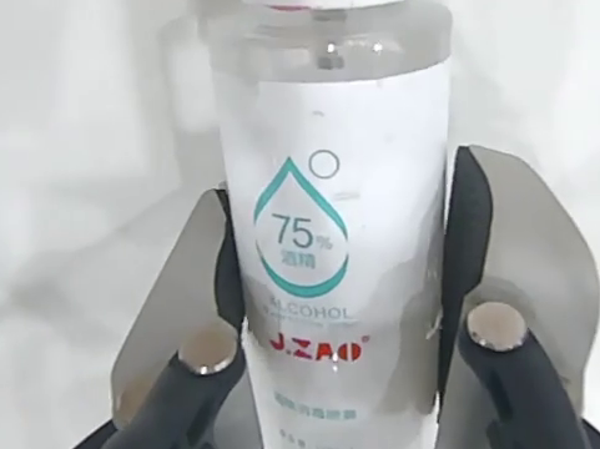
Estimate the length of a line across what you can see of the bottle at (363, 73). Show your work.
Physical span ≈ 3.5 cm
Edges: (213, 73), (448, 73)
Span in pixels = 448 - 213 = 235 px
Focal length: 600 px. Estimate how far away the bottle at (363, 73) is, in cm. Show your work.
Depth = focal length · physical span / span in pixels = 600 · 3.5 / 235 = 8.9 cm
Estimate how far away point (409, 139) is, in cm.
9.1
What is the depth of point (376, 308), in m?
0.10
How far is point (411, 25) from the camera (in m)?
0.09
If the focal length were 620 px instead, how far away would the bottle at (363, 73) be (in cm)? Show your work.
Depth = focal length · physical span / span in pixels = 620 · 3.5 / 235 = 9.2 cm
